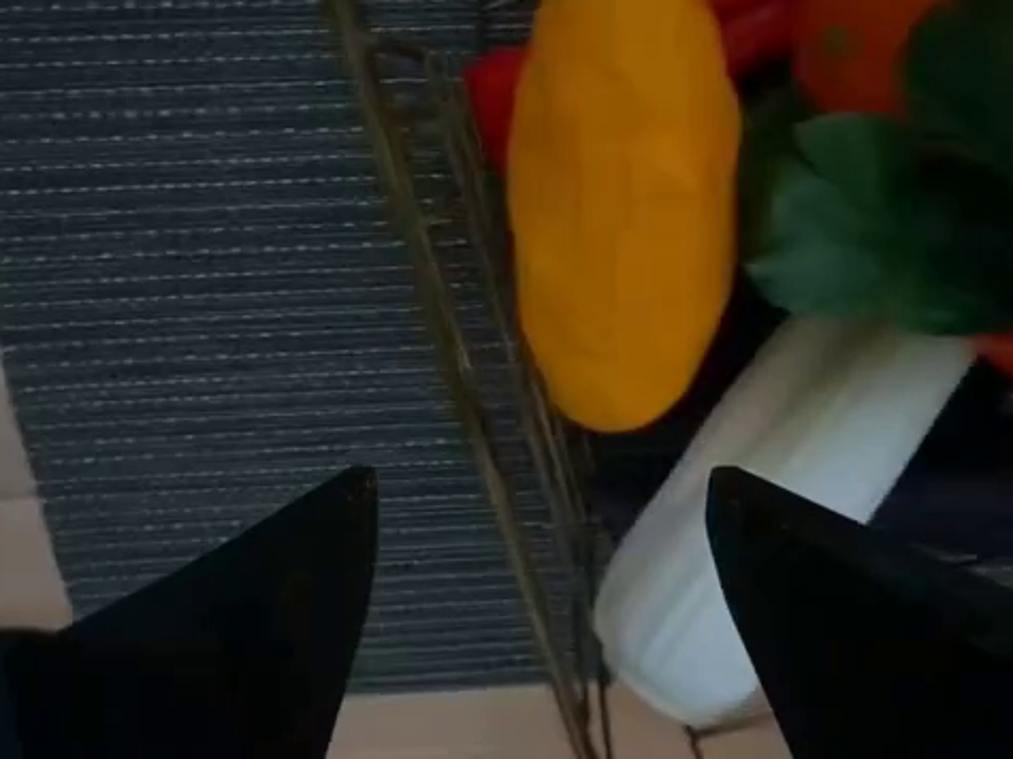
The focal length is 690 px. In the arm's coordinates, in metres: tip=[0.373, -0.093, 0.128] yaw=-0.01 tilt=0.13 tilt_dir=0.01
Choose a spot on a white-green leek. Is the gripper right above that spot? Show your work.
White-green leek: pixel (679, 598)
Where the gripper would land: (466, 305)
Offset right in the picture ≈ 0.040 m
Offset up in the picture ≈ -0.050 m
Picture right, in the arm's axes = (cos(yaw), sin(yaw)) = (cos(-0.01), sin(-0.01)) = (1.000, -0.010)
Picture up, in the arm's axes = (-sin(yaw), cos(yaw)) = (0.010, 1.000)
Move = offset right * picture right + offset up * picture up = 0.040 * (1.000, -0.010) + (-0.050) * (0.010, 1.000) = (0.040, -0.050) m
Goal = tip + move = (0.373, -0.093) + (0.040, -0.050) = (0.413, -0.143) m
Distance to move = sqrt(0.040^2 + (-0.050)^2) = 0.064 m
Lined up (within 0.02 m)? 0.064 >= 0.02, so no
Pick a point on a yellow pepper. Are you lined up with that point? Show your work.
Yellow pepper: pixel (621, 205)
Where the gripper would land: (466, 305)
Offset right in the picture ≈ 0.023 m
Offset up in the picture ≈ 0.042 m
Picture right, in the arm's axes = (cos(yaw), sin(yaw)) = (cos(-0.01), sin(-0.01)) = (1.000, -0.010)
Picture up, in the arm's axes = (-sin(yaw), cos(yaw)) = (0.010, 1.000)
Move = offset right * picture right + offset up * picture up = 0.023 * (1.000, -0.010) + 0.042 * (0.010, 1.000) = (0.023, 0.042) m
Goal = tip + move = (0.373, -0.093) + (0.023, 0.042) = (0.396, -0.051) m
Distance to move = sqrt(0.023^2 + 0.042^2) = 0.048 m
Lined up (within 0.02 m)? 0.048 >= 0.02, so no
